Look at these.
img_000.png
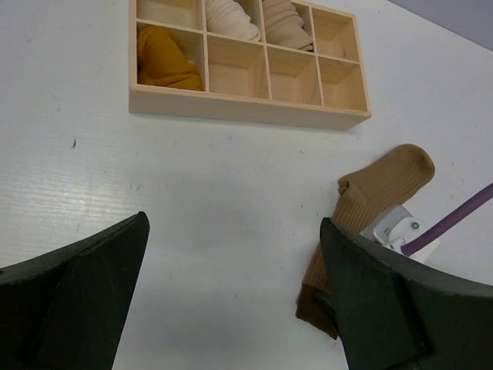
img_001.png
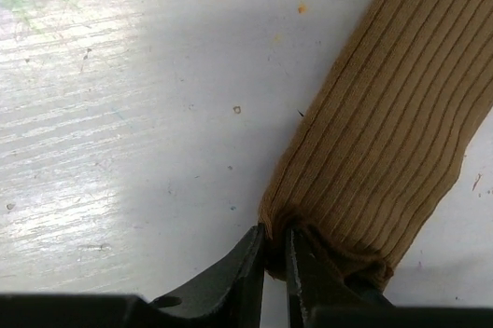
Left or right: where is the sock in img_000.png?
left
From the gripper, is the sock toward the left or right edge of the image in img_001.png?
right
